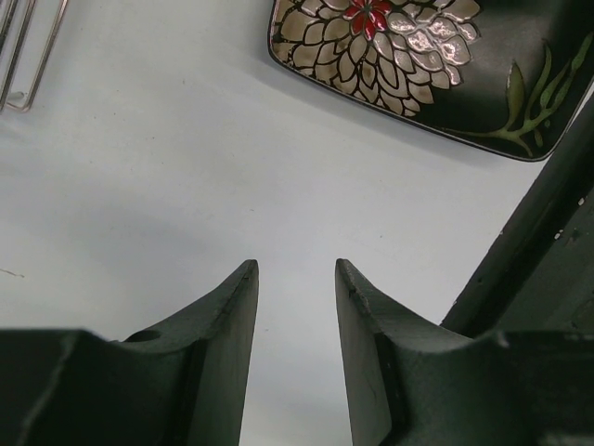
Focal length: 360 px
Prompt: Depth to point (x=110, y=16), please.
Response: Approximately 0.218 metres.

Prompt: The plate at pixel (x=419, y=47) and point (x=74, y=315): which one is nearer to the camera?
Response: The plate at pixel (x=419, y=47).

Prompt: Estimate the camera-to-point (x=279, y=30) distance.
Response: Approximately 0.201 metres.

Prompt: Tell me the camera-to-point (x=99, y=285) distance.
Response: Approximately 0.262 metres.

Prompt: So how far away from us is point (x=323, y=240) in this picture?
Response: Approximately 0.264 metres.

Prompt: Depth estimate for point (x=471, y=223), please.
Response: Approximately 0.268 metres.

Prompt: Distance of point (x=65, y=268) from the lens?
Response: Approximately 0.257 metres.

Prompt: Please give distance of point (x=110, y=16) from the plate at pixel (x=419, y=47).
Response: Approximately 0.186 metres.

